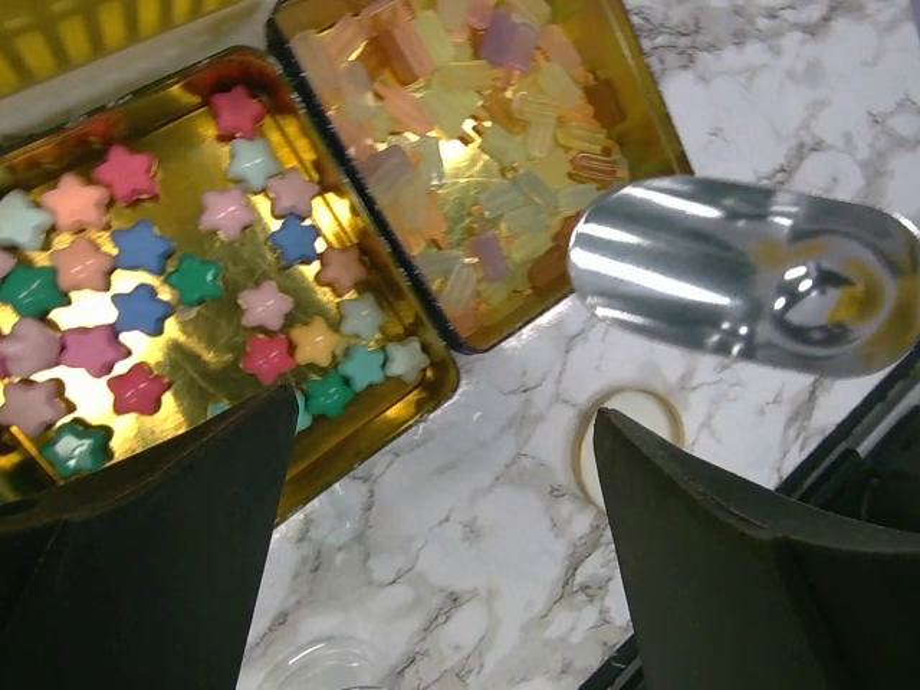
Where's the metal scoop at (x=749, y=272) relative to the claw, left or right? Right
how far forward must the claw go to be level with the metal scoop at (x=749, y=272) 1.7 inches
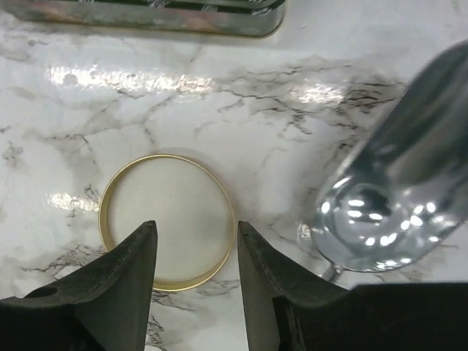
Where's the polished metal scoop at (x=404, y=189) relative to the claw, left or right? Right
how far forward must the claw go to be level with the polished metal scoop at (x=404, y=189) 0.4 inches
